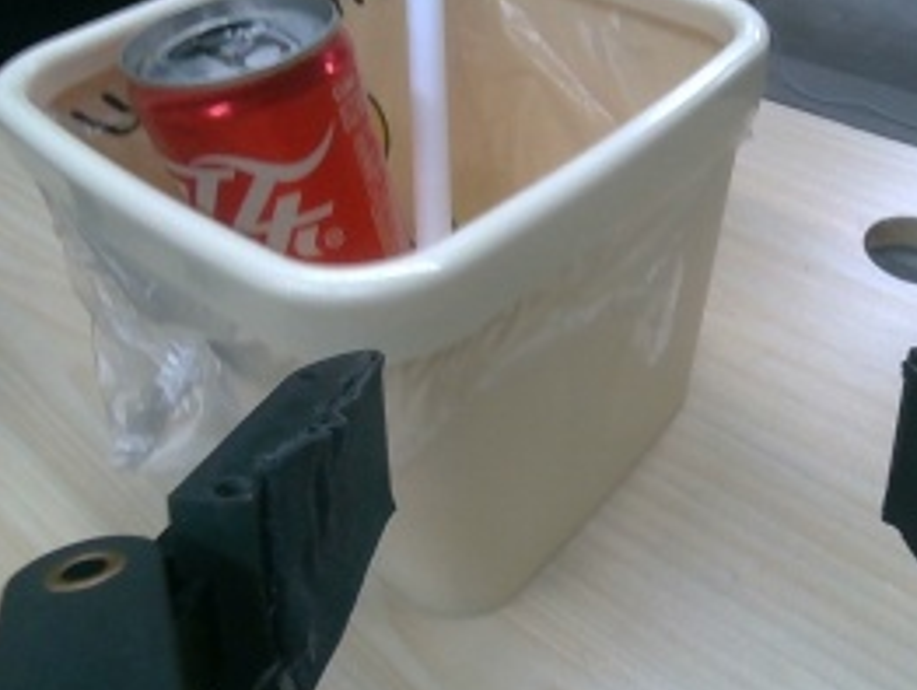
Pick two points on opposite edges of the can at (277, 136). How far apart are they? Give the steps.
True size: about 5.1 cm
Edges: (170, 169), (368, 108)
Apparent size = sqrt((368 - 170)^2 + (169 - 108)^2) = 207 px
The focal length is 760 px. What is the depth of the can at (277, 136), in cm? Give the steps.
Depth = focal length * true size / apparent size = 760 * 5.1 / 207 = 18.7 cm
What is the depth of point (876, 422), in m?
0.29
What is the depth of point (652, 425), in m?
0.27
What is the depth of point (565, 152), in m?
0.28
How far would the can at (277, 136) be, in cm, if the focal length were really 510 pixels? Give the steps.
Depth = focal length * true size / apparent size = 510 * 5.1 / 207 = 12.6 cm
